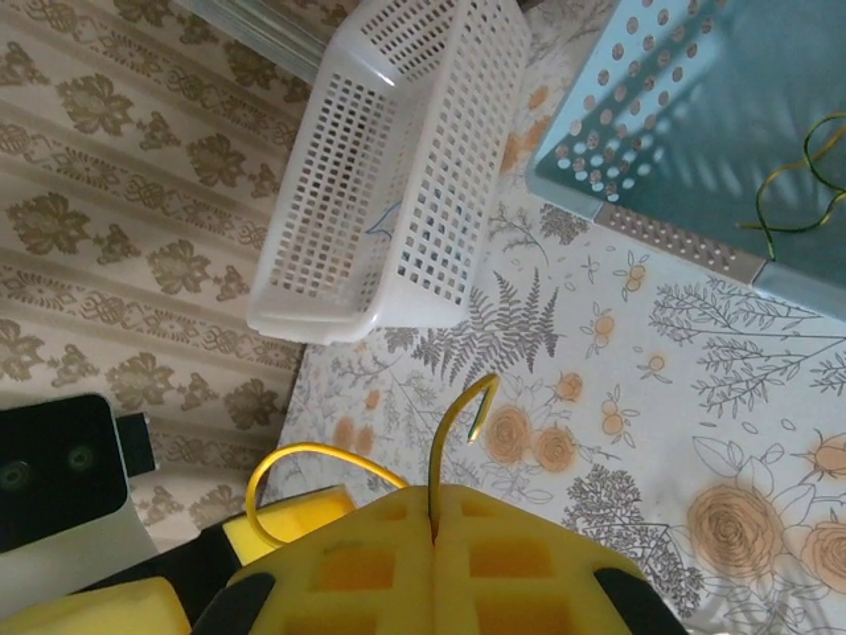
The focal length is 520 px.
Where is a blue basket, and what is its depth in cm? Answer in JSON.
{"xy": [697, 95], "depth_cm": 30.8}
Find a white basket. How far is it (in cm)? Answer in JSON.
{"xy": [374, 241], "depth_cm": 56.3}
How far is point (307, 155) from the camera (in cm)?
55.4
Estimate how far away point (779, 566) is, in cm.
21.6
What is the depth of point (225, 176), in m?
0.647
